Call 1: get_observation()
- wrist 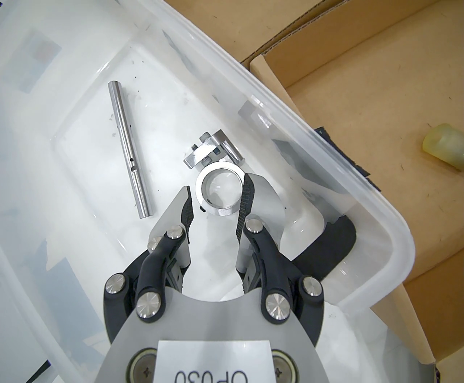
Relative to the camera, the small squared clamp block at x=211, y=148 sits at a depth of 15.8 cm.
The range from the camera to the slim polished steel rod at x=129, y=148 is 18.6 cm.
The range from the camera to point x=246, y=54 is 15.9 cm.
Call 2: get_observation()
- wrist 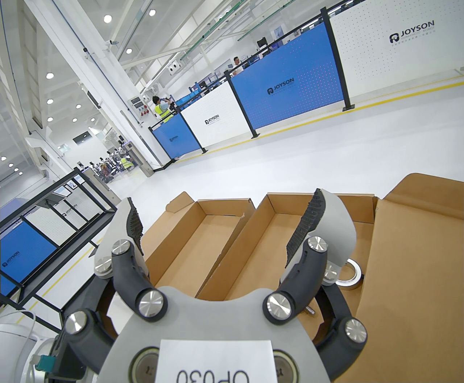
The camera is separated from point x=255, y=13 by 362.1 cm.
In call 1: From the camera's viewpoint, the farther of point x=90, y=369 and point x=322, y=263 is point x=90, y=369.
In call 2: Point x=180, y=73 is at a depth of 518.7 cm.
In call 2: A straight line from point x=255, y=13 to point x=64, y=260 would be 544.0 cm long.
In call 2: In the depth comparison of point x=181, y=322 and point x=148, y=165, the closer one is point x=181, y=322.
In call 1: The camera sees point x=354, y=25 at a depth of 11.3 cm.
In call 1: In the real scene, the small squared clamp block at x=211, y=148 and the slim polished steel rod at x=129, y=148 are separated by 9.2 cm, point to point.
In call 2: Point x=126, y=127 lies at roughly 401.5 cm from the camera.
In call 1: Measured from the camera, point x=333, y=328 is 14.7 cm away.
